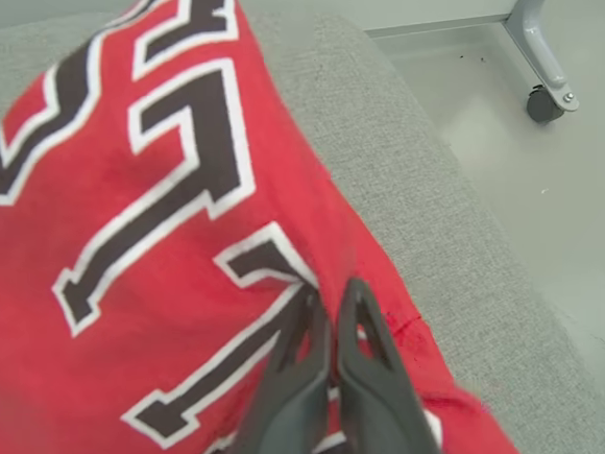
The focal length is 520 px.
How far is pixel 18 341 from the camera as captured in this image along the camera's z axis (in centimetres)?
12.8

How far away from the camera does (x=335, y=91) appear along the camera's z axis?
0.333 meters

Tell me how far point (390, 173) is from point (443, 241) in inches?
2.09

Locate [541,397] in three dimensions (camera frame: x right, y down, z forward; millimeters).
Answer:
(115, 81, 242)

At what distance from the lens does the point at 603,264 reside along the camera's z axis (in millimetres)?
853

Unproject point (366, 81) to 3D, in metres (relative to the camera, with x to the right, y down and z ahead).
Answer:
(0.042, -0.095, 0.342)

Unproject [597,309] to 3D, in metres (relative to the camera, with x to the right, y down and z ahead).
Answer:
(0.470, 0.131, 0.808)

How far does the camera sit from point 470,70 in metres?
0.910

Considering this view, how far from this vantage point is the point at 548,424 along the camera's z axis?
23.5 centimetres

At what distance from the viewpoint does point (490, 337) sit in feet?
0.825

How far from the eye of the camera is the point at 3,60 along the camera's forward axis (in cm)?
29.4

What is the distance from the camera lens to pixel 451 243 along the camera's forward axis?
0.913ft

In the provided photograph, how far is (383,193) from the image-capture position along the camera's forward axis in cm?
29.5
